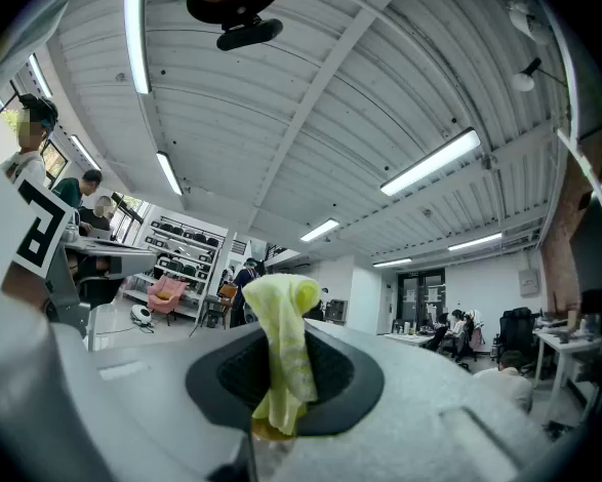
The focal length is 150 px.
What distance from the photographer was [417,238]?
10.638 feet

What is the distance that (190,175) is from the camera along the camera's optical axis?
98.05 inches

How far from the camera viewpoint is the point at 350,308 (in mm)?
4099

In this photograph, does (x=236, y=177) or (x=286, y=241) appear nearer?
(x=236, y=177)

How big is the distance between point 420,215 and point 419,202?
27.54 inches

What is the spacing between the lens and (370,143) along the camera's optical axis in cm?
151.7

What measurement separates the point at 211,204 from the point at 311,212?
2466 millimetres

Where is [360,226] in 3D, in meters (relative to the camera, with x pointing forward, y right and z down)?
(3.033, 1.209, -0.302)

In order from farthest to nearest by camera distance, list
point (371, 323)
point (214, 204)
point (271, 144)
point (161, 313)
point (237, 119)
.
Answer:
point (371, 323) → point (214, 204) → point (161, 313) → point (271, 144) → point (237, 119)

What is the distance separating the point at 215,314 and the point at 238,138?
351.1cm

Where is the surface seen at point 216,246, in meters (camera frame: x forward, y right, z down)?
(3.397, -2.022, 0.134)

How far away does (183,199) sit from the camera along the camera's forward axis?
3.165 m

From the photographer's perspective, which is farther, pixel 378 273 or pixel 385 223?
pixel 378 273

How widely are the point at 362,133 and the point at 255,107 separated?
46.54 inches

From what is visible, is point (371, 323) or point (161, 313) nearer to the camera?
point (161, 313)

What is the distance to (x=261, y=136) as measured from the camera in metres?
1.658

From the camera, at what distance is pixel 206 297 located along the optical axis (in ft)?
9.696

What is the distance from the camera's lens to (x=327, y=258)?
5.438m

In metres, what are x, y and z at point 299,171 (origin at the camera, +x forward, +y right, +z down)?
(2.164, -0.007, -1.024)

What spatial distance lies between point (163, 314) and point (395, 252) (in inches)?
239.14

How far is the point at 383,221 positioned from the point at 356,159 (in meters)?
1.314

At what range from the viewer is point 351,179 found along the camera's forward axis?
6.967 ft

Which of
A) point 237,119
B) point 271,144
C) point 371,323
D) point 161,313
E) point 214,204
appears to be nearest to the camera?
point 237,119
